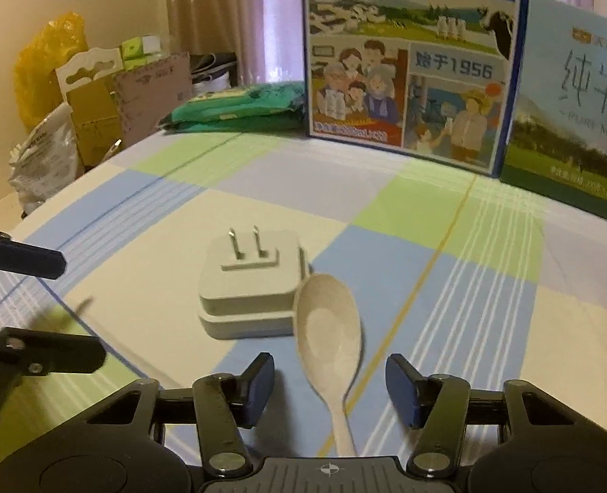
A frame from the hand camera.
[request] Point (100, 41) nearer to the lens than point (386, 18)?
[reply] No.
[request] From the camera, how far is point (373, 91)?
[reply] 13.3 in.
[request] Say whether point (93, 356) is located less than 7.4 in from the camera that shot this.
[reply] Yes.
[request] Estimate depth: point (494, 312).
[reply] 7.3 in.
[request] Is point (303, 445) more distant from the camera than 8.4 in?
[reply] No.
